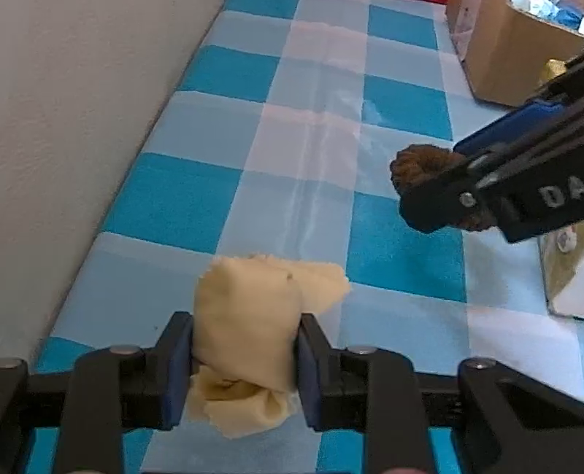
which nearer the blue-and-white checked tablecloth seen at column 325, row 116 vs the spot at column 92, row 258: The spot at column 92, row 258
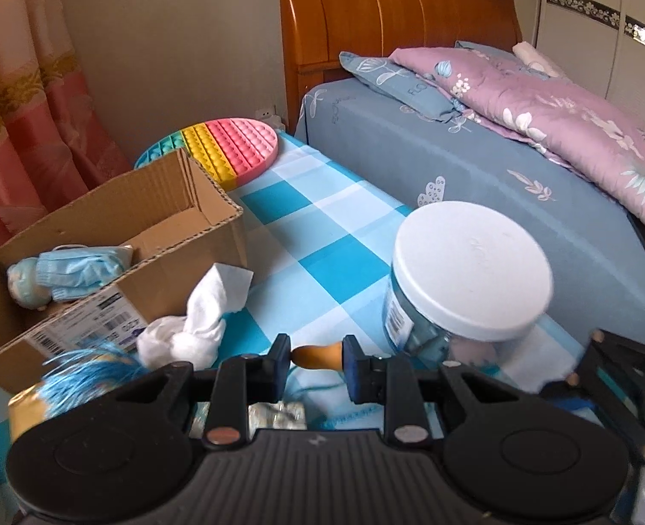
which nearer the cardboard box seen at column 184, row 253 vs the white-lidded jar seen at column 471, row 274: The white-lidded jar
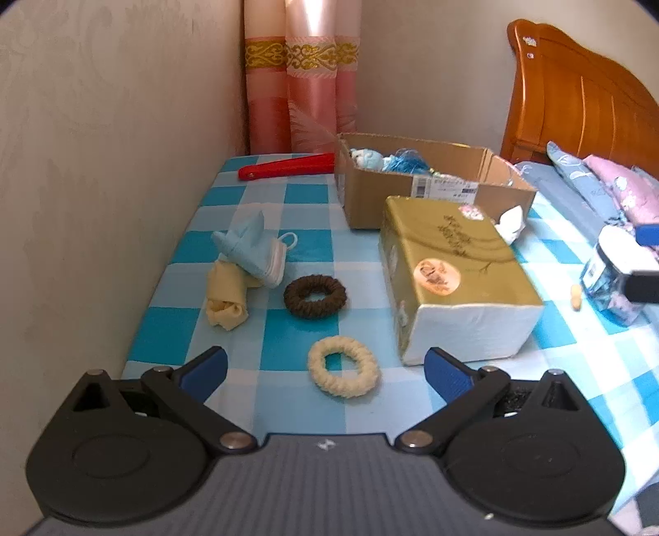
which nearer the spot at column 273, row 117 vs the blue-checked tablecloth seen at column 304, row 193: The blue-checked tablecloth seen at column 304, row 193
